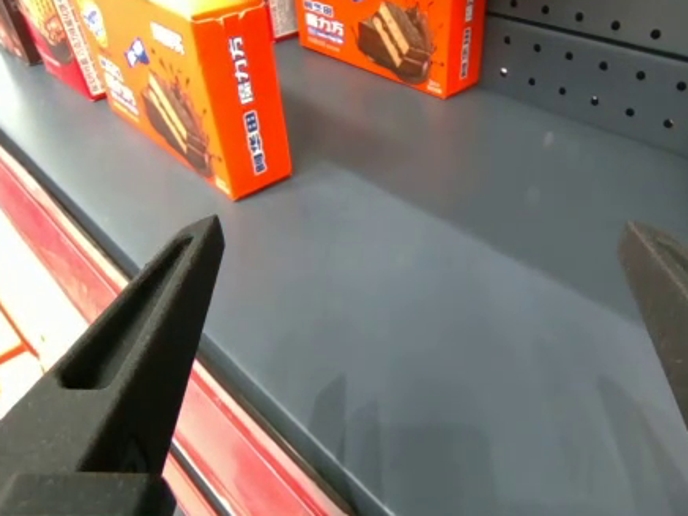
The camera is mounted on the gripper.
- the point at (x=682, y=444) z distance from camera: 184 millimeters
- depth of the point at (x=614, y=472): 179 millimeters
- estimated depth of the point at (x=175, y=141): 341 millimeters
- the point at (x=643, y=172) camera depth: 299 millimeters
